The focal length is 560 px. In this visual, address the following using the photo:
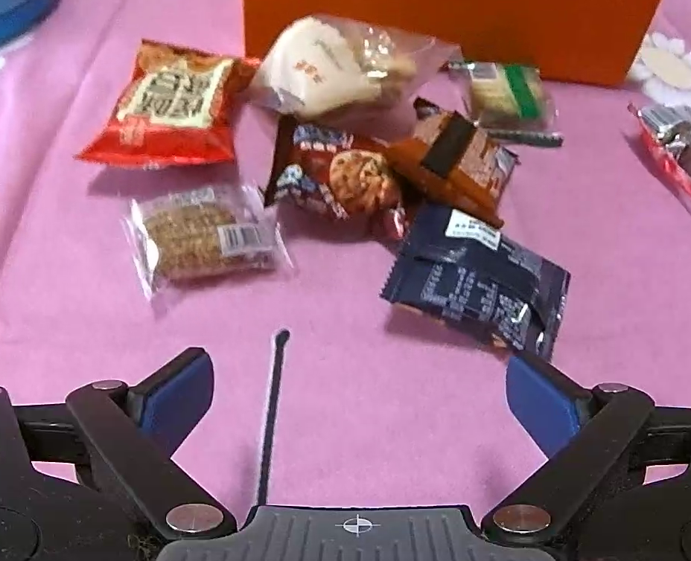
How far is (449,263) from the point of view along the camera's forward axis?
0.237m

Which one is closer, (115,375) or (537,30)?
(115,375)

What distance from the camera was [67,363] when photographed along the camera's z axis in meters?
0.223

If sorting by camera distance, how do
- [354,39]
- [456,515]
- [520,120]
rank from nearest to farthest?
[456,515] → [354,39] → [520,120]

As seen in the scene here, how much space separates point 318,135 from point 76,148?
0.494 ft

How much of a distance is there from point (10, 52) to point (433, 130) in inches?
13.23

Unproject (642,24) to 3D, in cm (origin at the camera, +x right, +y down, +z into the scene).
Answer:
(21.2, -17.8, 32.3)

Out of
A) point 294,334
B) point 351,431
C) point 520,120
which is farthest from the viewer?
point 520,120

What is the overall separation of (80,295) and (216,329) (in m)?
0.071

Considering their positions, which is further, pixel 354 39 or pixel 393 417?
pixel 354 39

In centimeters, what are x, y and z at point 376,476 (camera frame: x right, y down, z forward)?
(1.2, 7.7, 20.9)

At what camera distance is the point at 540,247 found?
0.279m

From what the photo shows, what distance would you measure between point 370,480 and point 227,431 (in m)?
0.060

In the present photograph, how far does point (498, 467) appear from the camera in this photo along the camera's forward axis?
21.3cm

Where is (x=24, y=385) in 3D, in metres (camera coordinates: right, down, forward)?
(-0.142, 0.050, 0.214)

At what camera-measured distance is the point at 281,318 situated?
24.6 centimetres

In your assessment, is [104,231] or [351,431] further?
[104,231]

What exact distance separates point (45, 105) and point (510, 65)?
1.026 feet

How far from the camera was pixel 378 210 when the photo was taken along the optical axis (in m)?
0.262

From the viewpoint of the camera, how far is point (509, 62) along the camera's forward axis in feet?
1.156

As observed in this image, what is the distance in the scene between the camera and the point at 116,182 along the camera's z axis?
0.284 m

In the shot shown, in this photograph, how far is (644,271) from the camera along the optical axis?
275mm

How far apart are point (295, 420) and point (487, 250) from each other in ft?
0.366
